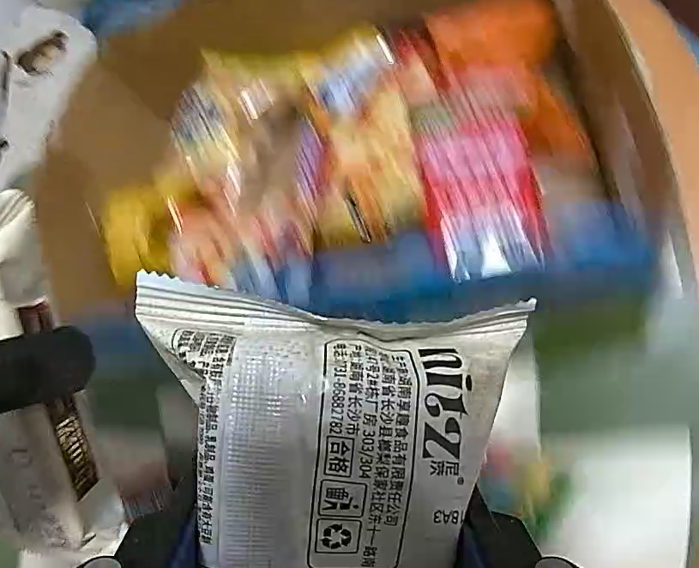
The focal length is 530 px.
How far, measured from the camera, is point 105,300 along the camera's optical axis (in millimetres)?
331

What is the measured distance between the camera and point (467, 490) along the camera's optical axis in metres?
0.088

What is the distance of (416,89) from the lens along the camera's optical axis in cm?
28.5

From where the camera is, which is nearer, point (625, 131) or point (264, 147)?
point (625, 131)

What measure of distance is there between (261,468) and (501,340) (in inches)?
2.01

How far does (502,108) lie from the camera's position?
9.97 inches

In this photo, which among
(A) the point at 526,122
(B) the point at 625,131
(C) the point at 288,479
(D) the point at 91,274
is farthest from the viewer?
(D) the point at 91,274

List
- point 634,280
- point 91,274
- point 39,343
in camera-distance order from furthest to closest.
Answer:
1. point 91,274
2. point 634,280
3. point 39,343

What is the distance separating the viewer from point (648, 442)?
0.682ft

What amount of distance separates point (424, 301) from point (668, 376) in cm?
13.1

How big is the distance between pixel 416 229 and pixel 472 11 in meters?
0.153

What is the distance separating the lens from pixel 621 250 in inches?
6.04

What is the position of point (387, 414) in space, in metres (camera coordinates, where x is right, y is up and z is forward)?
(0.007, -0.022, 0.088)

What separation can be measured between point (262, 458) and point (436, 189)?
7.69 inches

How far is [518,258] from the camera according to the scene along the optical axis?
234mm

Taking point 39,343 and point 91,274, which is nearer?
point 39,343

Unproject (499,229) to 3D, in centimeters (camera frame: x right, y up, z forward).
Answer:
(7.0, 2.6, 24.1)

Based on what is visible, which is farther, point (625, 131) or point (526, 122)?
point (526, 122)

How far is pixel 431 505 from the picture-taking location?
0.087 metres

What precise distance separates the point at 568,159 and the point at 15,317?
0.255 meters

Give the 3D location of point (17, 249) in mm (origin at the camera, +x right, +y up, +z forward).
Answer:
(-90, 11, 123)

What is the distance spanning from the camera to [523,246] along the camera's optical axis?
234mm

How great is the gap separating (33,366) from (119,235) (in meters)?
0.217
